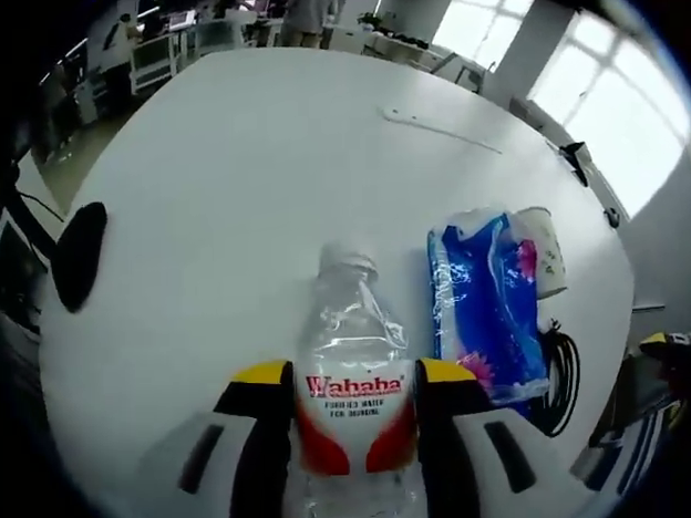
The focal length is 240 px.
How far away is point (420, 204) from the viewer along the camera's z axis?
218mm

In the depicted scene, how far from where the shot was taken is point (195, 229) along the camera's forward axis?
0.15 metres

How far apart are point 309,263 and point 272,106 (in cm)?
25.3

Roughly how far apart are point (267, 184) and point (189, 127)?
172 mm

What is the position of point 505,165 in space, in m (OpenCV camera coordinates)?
(0.309, -0.183, 0.349)

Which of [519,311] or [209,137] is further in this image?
[209,137]

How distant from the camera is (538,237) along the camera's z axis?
15.8cm

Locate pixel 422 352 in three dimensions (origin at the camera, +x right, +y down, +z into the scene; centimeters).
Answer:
(5.2, 6.4, 14.4)

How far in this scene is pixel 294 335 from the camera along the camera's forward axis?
13.5 centimetres

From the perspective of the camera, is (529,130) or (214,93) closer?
(214,93)

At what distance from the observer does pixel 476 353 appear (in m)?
0.12

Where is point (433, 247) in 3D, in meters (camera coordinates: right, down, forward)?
(0.064, -0.008, 0.161)

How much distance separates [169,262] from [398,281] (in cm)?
17.2

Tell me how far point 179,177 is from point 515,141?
0.80 metres

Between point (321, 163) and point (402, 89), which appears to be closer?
point (321, 163)

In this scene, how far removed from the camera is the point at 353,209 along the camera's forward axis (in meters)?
0.19

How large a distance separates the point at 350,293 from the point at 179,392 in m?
0.12

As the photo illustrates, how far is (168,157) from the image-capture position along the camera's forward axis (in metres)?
0.19

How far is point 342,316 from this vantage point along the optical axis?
98 millimetres

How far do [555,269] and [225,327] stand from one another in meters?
0.27

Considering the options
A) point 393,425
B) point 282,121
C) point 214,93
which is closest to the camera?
point 393,425

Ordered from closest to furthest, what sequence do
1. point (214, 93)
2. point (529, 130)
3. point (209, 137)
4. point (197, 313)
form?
point (197, 313) → point (209, 137) → point (214, 93) → point (529, 130)

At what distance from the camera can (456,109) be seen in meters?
0.46
